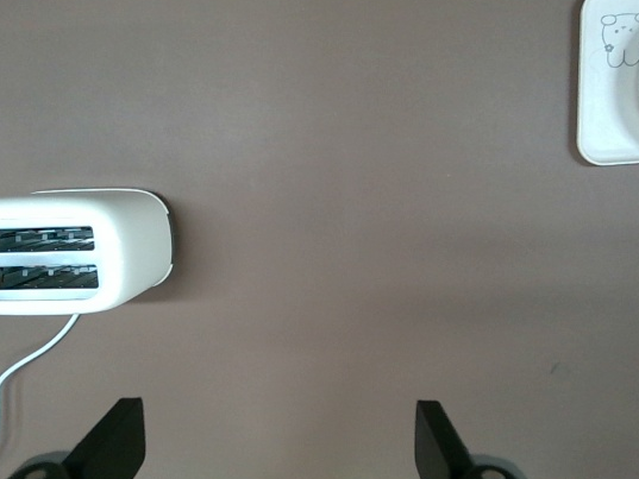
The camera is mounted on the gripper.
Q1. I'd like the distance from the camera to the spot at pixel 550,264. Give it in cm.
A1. 63.1 cm

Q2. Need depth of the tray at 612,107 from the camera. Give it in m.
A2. 0.597 m

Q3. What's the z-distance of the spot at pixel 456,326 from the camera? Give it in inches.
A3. 25.4 in

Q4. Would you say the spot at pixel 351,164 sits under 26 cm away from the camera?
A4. nope

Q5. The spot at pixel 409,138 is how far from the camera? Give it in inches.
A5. 24.1 in

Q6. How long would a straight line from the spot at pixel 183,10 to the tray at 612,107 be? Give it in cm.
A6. 56.2 cm

